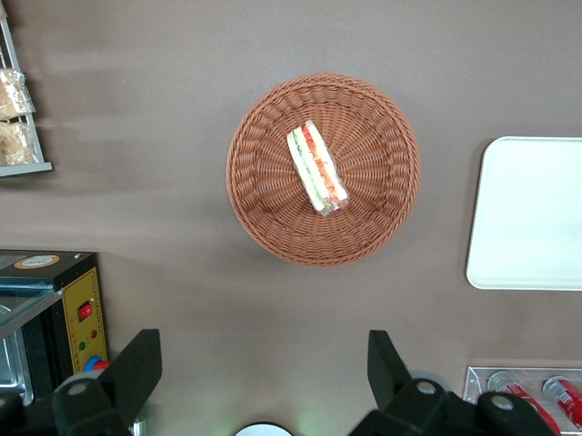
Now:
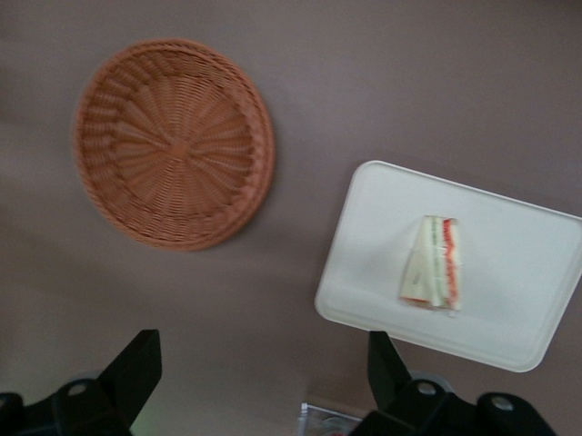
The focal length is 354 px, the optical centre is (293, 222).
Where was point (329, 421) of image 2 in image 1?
[497, 376]
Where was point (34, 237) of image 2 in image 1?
[195, 285]
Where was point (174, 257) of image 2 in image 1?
[328, 270]
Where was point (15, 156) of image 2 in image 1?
[164, 217]
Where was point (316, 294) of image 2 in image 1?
[467, 269]
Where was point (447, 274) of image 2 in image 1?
out of view
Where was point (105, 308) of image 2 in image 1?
[273, 330]
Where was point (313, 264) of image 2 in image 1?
[457, 244]
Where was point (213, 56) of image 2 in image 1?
[348, 82]
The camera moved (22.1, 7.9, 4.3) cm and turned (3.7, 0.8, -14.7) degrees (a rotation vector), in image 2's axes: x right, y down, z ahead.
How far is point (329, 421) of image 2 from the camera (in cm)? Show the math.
In image 1: (497, 376)
Lens distortion: small
With the camera's turn undone = (497, 376) rotated by (-3.7, -0.8, 14.7) degrees = (448, 451)
Shift in x = 448 − 329 = 119 px
Pixels from centre = 448 − 293 = 155 px
Depth = (focal length × move right − pixels from centre × move ahead) / shift = (354 × 22.1 − 155 × 4.3) / 119 = (7823.4 − 666.5) / 119 = 7156.9 / 119 = 60.1 cm
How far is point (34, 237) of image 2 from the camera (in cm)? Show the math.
In image 1: (195, 285)
Lens distortion: small
With the camera's turn undone = (195, 285) rotated by (-3.7, -0.8, 14.7) degrees = (173, 281)
Shift in x = 173 − 34 = 139 px
Pixels from centre = 173 − 293 = -120 px
Depth = (focal length × move right − pixels from centre × move ahead) / shift = (354 × 22.1 − (-120) × 4.3) / 139 = (7823.4 − (-516)) / 139 = 8339.4 / 139 = 60.0 cm
